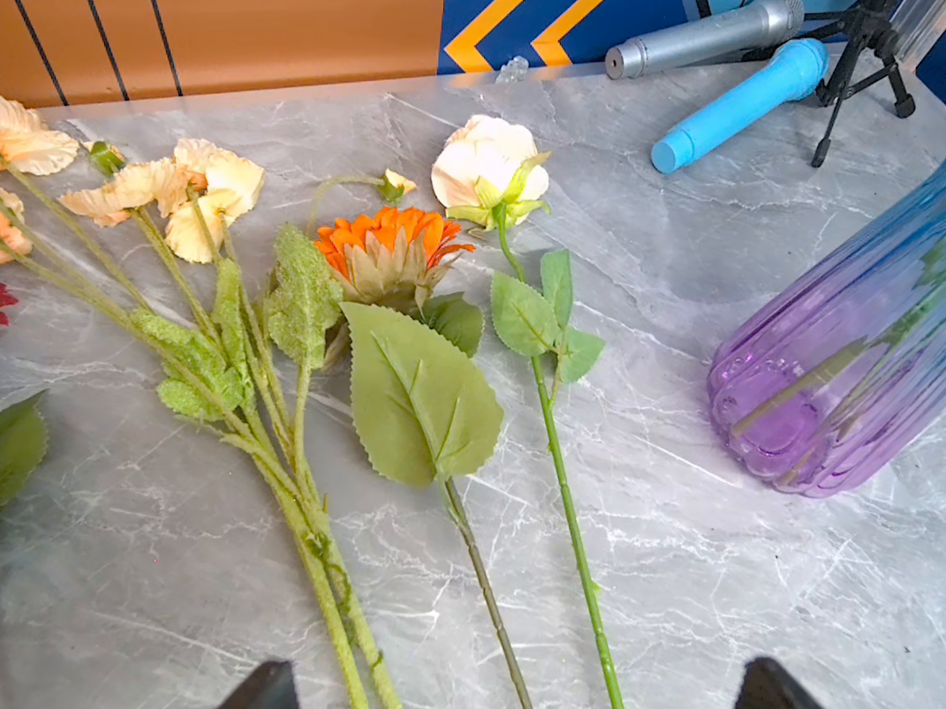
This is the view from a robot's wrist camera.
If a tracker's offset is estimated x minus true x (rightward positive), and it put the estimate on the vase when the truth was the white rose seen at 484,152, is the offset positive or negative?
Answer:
positive
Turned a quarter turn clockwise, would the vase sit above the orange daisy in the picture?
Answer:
no
